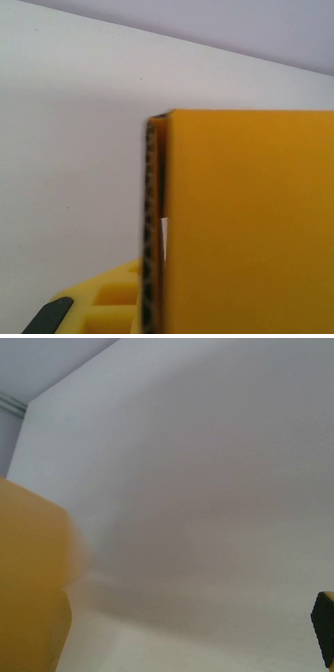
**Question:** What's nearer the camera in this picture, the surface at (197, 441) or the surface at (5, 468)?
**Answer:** Looks like the surface at (197, 441).

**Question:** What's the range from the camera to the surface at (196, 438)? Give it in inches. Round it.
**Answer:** Approximately 12 in.

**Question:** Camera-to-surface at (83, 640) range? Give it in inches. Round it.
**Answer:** Estimated at 13 in.

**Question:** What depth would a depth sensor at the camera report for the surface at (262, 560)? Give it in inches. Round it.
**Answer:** 8 in.

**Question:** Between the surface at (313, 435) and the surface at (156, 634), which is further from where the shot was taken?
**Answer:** The surface at (156, 634) is deeper.

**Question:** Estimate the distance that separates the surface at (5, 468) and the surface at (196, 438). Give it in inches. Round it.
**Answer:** Around 24 in, point to point.

